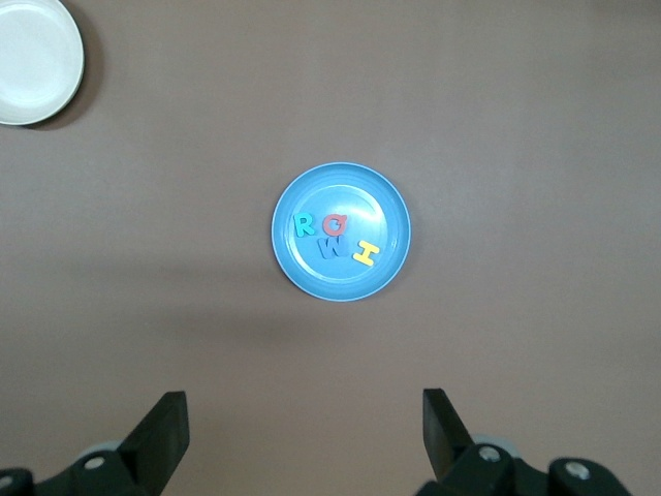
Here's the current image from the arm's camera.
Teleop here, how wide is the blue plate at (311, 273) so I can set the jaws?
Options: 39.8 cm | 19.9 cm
19.9 cm
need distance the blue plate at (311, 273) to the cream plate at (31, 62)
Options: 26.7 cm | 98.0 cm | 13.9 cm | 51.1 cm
51.1 cm
